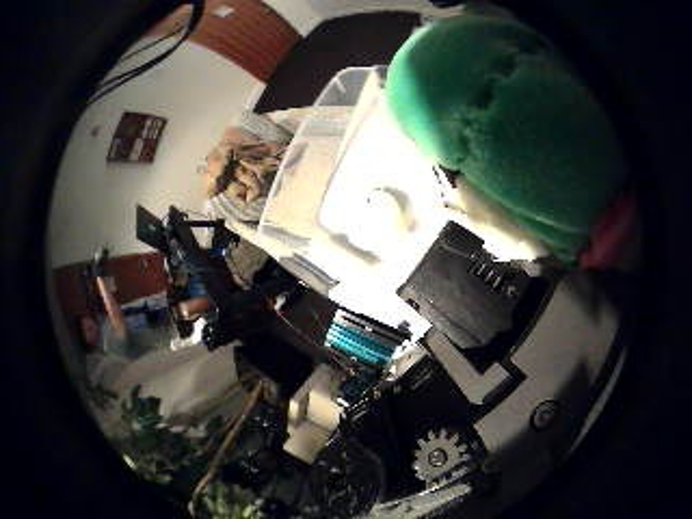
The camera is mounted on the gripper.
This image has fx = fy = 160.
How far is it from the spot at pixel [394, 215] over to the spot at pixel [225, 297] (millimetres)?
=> I'd say 800 millimetres.
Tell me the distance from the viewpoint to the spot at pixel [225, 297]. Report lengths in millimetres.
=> It's roughly 663 millimetres from the lens.
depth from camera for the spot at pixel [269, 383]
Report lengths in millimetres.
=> Maybe 1044 millimetres.
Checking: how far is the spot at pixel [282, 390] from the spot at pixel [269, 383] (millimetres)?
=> Roughly 124 millimetres.
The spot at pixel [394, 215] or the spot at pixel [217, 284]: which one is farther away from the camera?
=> I'd go with the spot at pixel [217, 284].
